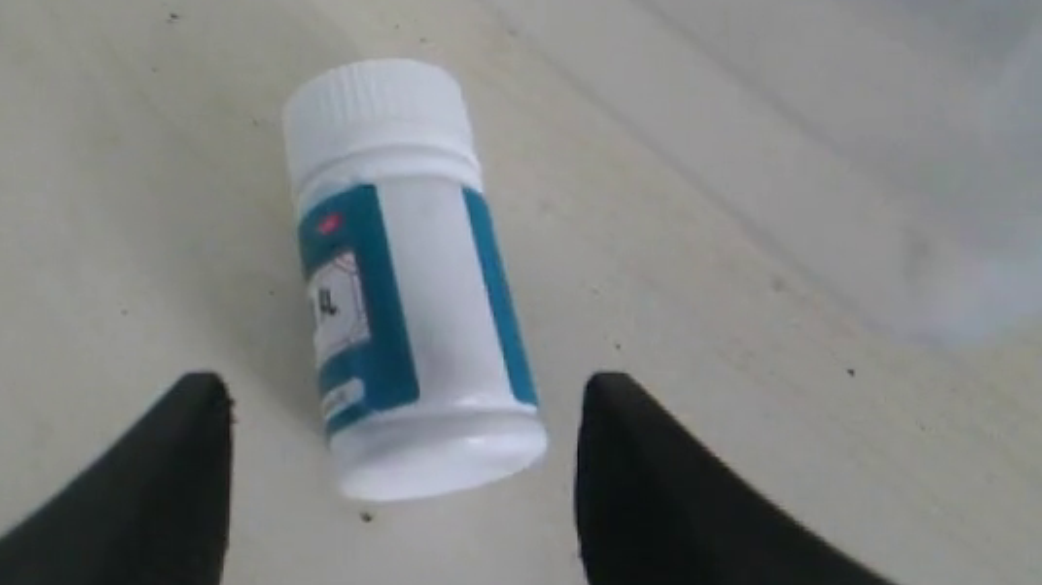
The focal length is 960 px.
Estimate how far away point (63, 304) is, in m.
0.188
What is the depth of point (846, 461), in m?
0.170
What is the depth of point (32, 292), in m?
0.190
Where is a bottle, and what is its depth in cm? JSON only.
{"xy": [422, 364], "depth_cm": 14.8}
